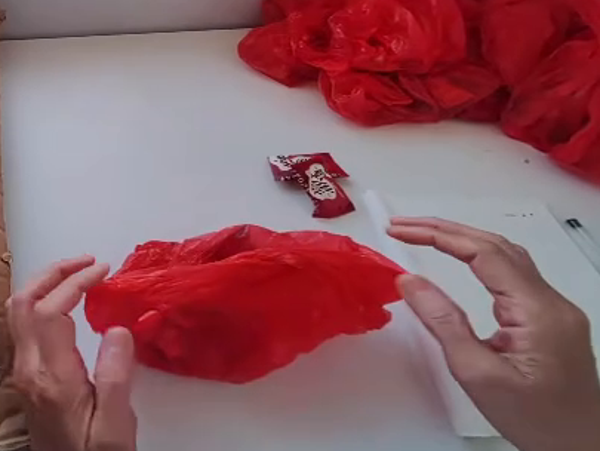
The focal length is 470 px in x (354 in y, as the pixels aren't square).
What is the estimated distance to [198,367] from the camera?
345 millimetres

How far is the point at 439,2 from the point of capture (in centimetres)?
47.3

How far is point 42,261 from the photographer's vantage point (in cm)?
76.9

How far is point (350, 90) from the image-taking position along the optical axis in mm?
493

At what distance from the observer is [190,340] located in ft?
1.113

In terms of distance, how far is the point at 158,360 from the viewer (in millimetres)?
345

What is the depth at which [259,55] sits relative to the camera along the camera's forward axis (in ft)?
1.693

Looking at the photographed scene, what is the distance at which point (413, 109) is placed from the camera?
0.543 m
